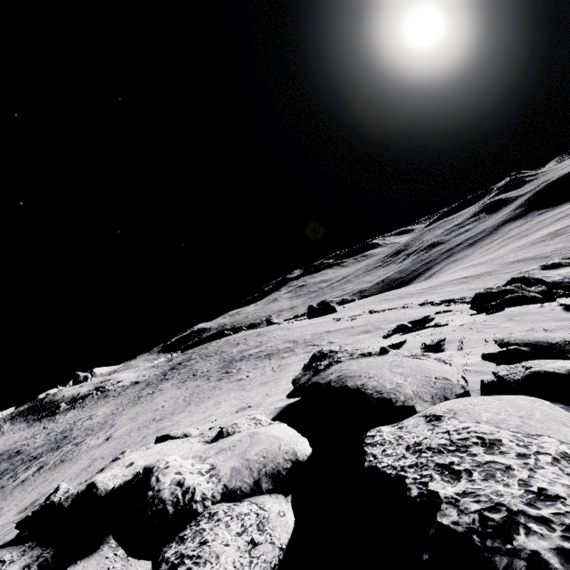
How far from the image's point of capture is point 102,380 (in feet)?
203

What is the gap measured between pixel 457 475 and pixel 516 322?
318 inches

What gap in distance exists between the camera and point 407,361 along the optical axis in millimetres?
3250

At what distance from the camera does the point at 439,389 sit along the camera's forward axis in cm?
258

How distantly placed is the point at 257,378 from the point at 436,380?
1370 cm

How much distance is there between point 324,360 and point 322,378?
804mm

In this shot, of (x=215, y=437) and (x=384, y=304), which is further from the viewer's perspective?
(x=384, y=304)

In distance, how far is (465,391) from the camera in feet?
8.74

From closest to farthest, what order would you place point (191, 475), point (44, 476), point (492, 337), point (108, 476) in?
point (191, 475), point (108, 476), point (492, 337), point (44, 476)

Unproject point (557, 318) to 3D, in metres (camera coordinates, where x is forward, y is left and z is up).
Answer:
(6.82, -6.53, -0.80)

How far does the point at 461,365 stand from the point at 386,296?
57.2m

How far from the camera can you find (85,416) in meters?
36.9

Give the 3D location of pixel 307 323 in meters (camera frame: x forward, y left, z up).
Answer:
(39.34, -3.14, -5.35)

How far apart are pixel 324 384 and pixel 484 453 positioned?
79.8 inches

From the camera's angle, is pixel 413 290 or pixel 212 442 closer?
pixel 212 442

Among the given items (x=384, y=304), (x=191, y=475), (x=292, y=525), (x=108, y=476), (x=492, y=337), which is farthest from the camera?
(x=384, y=304)

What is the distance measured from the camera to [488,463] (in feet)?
4.13

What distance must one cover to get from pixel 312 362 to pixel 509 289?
1051cm

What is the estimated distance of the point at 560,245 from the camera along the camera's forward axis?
1918 inches

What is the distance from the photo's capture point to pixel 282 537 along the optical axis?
135 cm

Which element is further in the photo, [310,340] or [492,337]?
[310,340]

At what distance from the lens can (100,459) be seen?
11.9 meters

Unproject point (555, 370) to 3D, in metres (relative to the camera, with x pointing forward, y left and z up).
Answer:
(2.55, -2.42, -0.76)
